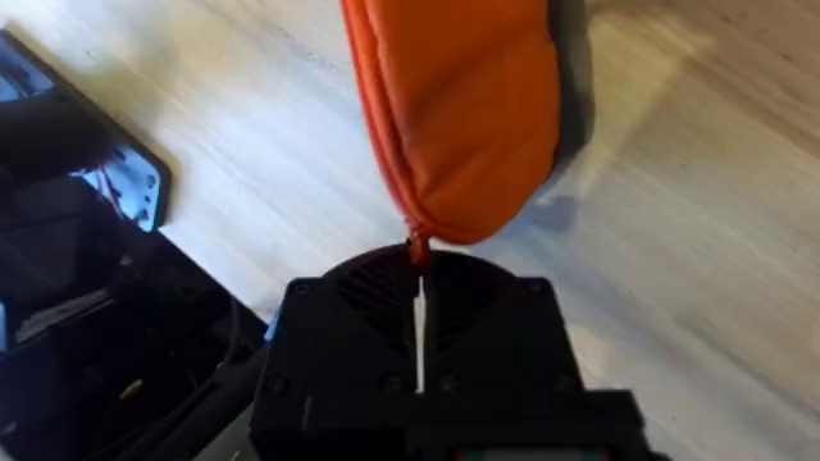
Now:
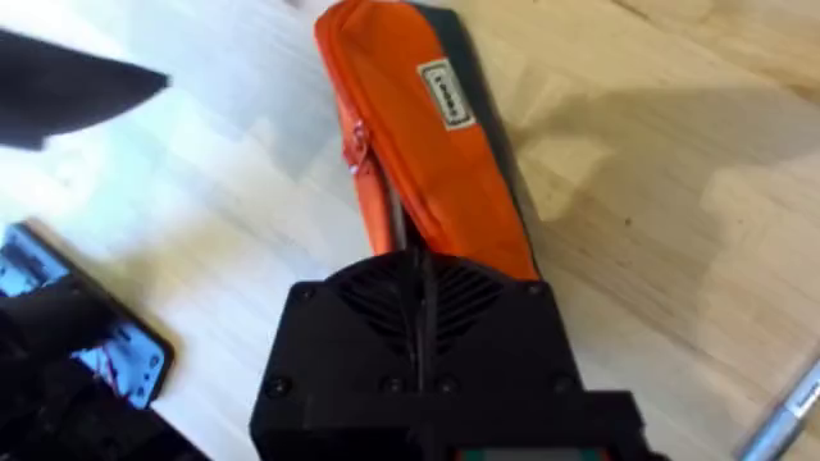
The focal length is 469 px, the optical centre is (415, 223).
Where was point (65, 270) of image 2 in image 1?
[51, 83]
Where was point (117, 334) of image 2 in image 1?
[111, 153]
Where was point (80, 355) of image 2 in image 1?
[81, 175]
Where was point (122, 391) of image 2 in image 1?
[129, 213]
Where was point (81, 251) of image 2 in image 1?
[65, 61]
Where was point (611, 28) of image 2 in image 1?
out of view
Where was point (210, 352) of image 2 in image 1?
[206, 173]
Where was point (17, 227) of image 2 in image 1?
[1, 36]
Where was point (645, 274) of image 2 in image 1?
[765, 32]
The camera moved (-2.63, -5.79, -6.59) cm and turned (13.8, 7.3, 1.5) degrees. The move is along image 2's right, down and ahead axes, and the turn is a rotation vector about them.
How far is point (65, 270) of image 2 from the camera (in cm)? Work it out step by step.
Same point in image 1: (51, 83)
Lens distortion: small
Corrected for the turn = (51, 83) rotated by (-13.8, -7.3, -1.5) degrees = (-39, 202)
Disparity in x = -39 − 65 = -104 px
Pixels from centre = -39 − 415 = -454 px
Depth = (focal length × move right − pixels from centre × move ahead) ÷ disparity = (469 × (-2.63) − (-454) × (-6.59)) ÷ (-104) = (-1233.47 − 2991.86) ÷ (-104) = -4225.33 ÷ (-104) = 40.6 cm
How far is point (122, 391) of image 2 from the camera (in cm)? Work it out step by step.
Same point in image 1: (129, 213)
Lens distortion: small
Corrected for the turn = (129, 213) rotated by (-13.8, -7.3, -1.5) degrees = (31, 342)
Disparity in x = 31 − 122 = -91 px
Pixels from centre = 31 − 415 = -384 px
Depth = (focal length × move right − pixels from centre × move ahead) ÷ disparity = (469 × (-2.63) − (-384) × (-6.59)) ÷ (-91) = (-1233.47 − 2530.56) ÷ (-91) = -3764.03 ÷ (-91) = 41.4 cm
